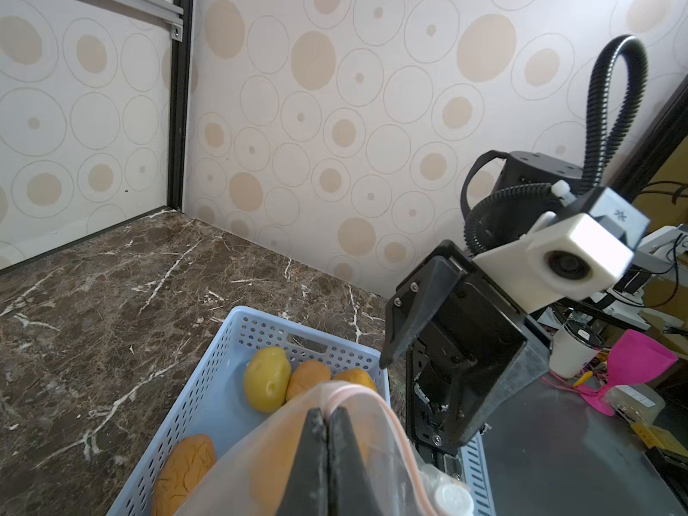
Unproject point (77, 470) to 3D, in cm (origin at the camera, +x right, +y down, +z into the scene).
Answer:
(-28.6, 21.3, 29.3)

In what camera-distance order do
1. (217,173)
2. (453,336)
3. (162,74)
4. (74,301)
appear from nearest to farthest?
(453,336) < (74,301) < (162,74) < (217,173)

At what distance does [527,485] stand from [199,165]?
38.06 inches

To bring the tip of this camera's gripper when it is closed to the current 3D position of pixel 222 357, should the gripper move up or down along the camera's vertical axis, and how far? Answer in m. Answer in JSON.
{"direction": "down", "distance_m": 0.095}

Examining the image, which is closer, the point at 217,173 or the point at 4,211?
the point at 4,211

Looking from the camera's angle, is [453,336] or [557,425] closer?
[453,336]

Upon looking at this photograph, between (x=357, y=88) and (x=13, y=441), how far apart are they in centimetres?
76.8

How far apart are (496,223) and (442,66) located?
511 mm

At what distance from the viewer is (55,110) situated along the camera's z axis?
0.482 meters

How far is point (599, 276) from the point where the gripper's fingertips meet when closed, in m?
0.147

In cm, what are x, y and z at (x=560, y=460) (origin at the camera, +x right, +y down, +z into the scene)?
(37.5, 33.1, 53.0)

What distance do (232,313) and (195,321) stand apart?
121 mm

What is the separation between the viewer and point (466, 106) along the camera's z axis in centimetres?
64.0

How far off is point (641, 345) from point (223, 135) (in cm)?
105.7

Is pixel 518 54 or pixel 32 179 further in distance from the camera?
pixel 518 54

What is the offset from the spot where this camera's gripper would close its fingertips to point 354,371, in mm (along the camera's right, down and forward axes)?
(20, 103, 324)

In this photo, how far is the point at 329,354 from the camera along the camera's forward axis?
47.2 cm

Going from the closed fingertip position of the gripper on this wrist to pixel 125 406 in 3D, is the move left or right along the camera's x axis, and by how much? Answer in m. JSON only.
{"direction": "left", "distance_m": 0.277}

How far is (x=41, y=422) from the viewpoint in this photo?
313 mm

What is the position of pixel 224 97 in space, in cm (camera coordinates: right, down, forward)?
(-30.8, -38.5, 72.1)

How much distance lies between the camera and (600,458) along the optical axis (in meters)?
0.564

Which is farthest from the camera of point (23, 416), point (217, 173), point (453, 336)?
point (217, 173)

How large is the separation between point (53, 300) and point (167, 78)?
0.541m

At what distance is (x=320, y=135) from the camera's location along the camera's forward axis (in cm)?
71.6

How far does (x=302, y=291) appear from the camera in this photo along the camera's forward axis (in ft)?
2.211

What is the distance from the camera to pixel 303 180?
0.766 meters

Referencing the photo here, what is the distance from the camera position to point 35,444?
0.972 feet
